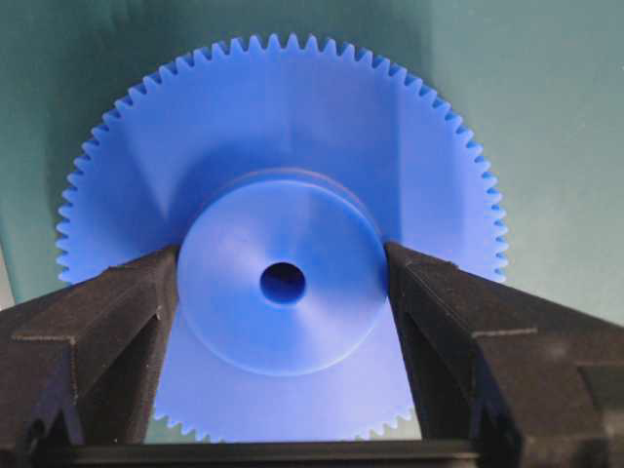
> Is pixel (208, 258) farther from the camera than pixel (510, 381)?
yes
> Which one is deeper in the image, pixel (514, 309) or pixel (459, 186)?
pixel (459, 186)
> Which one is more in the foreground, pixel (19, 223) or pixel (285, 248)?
pixel (285, 248)
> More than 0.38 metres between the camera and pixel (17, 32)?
no
